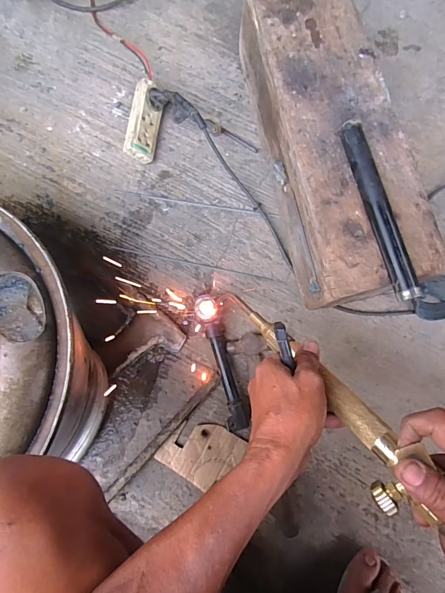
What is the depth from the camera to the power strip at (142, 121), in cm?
62.9
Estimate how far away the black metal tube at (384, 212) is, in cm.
44.6
